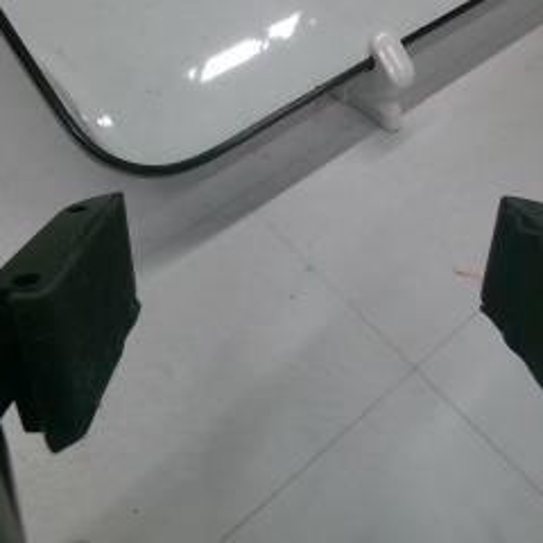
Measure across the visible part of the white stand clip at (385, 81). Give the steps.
Physical size ≈ 3.0 cm
Endpoints: (365, 113), (405, 53)
Size in the image = √((405 − 365)² + (113 − 53)²) = 72 px
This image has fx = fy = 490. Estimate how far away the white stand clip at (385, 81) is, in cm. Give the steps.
Depth = focal length × physical size / size in the image = 490 × 3.0 / 72 = 20.4 cm
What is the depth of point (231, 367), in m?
0.158
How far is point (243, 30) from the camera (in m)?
0.170
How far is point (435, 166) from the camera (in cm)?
20.2
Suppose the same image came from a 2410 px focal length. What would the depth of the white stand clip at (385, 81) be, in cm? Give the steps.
Depth = focal length × physical size / size in the image = 2410 × 3.0 / 72 = 100.4 cm
